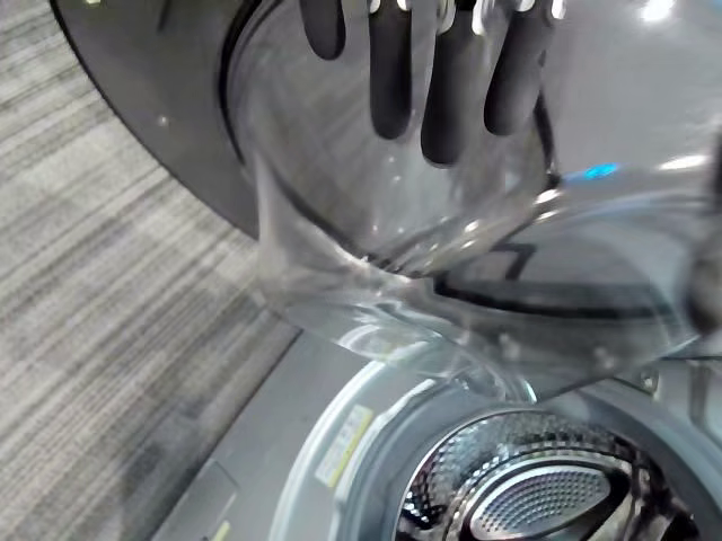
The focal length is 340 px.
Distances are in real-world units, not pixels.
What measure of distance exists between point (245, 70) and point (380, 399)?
327mm

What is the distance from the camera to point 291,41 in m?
0.239

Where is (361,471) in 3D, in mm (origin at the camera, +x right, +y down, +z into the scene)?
(-10, 207, 372)

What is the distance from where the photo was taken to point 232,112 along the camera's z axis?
272mm

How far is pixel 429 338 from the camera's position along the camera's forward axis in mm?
393

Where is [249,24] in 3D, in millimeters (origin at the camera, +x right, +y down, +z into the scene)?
(-82, -174, 232)

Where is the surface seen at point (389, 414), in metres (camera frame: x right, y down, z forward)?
(0.021, 0.145, 0.373)

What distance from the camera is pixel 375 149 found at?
27.8 cm

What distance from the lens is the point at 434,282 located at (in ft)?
1.318

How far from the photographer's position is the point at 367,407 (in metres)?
0.378

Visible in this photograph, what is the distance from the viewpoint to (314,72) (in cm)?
25.3

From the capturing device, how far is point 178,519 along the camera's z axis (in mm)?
451

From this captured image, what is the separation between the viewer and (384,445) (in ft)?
1.223
